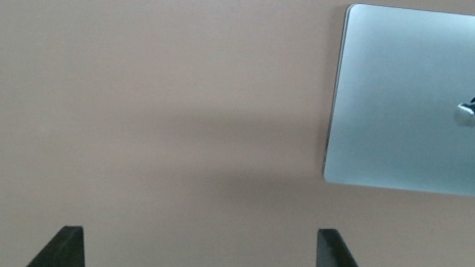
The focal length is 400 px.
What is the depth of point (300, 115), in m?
0.46
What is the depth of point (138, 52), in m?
0.45
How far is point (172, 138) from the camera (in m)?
0.47
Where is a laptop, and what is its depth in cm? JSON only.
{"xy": [442, 102], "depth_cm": 44.9}
